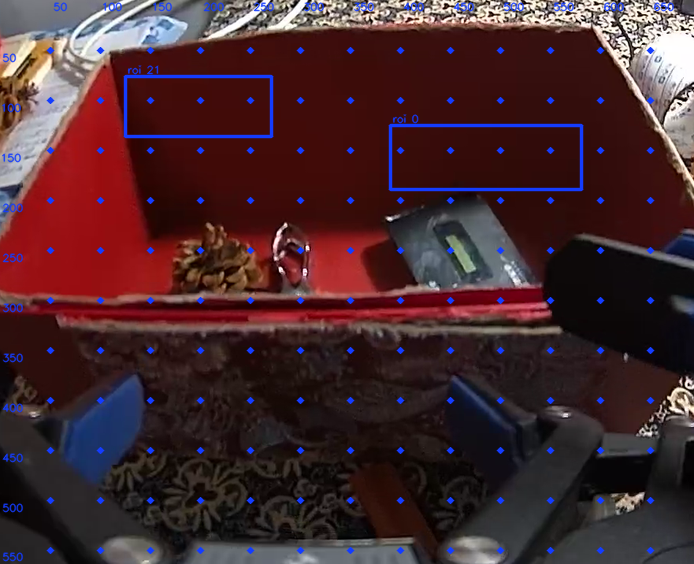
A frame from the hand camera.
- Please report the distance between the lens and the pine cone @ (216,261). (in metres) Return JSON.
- {"result_m": 0.308}
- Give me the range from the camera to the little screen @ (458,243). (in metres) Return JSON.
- {"result_m": 0.319}
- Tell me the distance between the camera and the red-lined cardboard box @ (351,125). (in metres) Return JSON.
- {"result_m": 0.329}
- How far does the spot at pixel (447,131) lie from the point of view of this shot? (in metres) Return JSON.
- {"result_m": 0.328}
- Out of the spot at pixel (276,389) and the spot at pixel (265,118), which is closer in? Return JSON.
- {"result": "spot at pixel (276,389)"}
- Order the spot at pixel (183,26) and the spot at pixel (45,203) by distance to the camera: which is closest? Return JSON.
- {"result": "spot at pixel (45,203)"}
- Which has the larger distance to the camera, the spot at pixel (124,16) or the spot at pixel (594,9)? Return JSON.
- {"result": "spot at pixel (124,16)"}
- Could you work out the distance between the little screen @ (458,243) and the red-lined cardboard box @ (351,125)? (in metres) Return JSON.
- {"result_m": 0.090}
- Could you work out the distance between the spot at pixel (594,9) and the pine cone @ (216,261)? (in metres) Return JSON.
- {"result_m": 0.486}
